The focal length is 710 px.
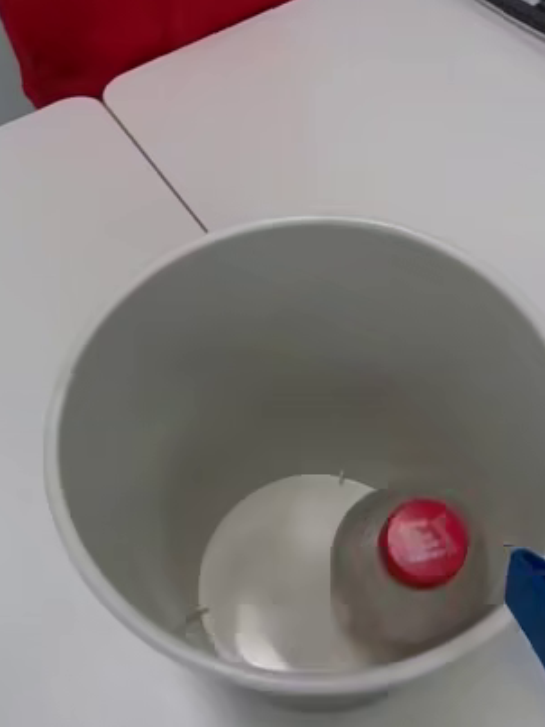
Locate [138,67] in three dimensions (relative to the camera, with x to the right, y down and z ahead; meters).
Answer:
(-0.152, -0.334, 0.798)

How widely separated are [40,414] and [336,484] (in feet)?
0.779

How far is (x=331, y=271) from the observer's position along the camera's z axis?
13.83 inches

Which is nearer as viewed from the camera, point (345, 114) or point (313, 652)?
point (313, 652)

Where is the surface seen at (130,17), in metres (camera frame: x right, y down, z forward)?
(-0.161, -0.394, 0.803)

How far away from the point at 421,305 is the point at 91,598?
0.960 feet

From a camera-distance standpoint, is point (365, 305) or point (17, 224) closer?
point (365, 305)

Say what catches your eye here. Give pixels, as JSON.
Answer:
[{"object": "plastic bottle", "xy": [415, 570]}]

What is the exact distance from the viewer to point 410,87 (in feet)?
2.420

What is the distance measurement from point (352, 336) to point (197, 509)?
153mm

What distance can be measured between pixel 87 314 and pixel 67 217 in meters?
0.123

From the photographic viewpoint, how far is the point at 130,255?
2.093 feet

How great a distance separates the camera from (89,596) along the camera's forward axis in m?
0.467

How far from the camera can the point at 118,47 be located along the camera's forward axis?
2.701 feet

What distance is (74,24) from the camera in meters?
0.800

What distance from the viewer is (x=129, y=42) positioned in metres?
0.822

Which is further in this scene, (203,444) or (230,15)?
(230,15)

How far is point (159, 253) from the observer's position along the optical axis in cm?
63.7
